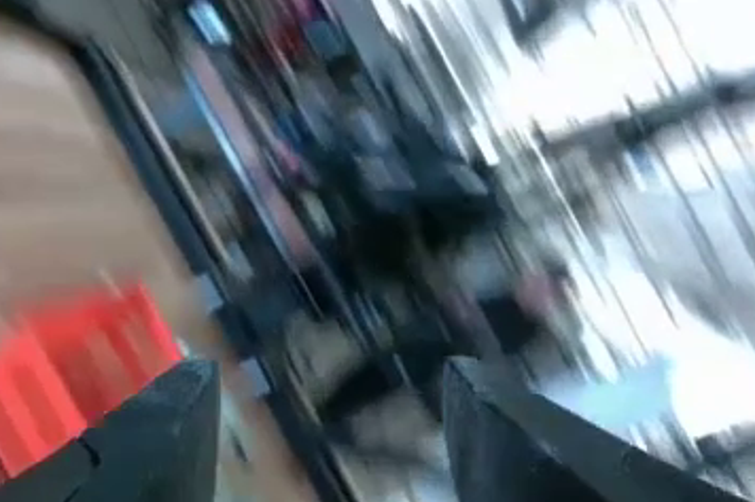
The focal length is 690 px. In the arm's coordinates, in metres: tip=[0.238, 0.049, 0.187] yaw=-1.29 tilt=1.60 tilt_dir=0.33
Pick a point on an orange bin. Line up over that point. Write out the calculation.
Orange bin: pixel (88, 350)
Spot straight below the gripper: below the picture
Gap right in the picture ≈ 0.042 m
Gap up in the picture ≈ 0.316 m
Picture right, in the arm's axes = (cos(yaw), sin(yaw)) = (cos(-1.29), sin(-1.29)) = (0.277, -0.961)
Picture up, in the arm's axes = (-sin(yaw), cos(yaw)) = (0.961, 0.277)
Move = gap right × picture right + gap up × picture up = 0.042 × (0.277, -0.961) + 0.316 × (0.961, 0.277) = (0.315, 0.047) m
New position = tip + move = (0.238, 0.049) + (0.315, 0.047) = (0.553, 0.096) m
Distance to move = √(0.315² + 0.047²) = 0.318 m
Lined up to begin with (within 0.02 m)? 0.318 ≥ 0.02, so no
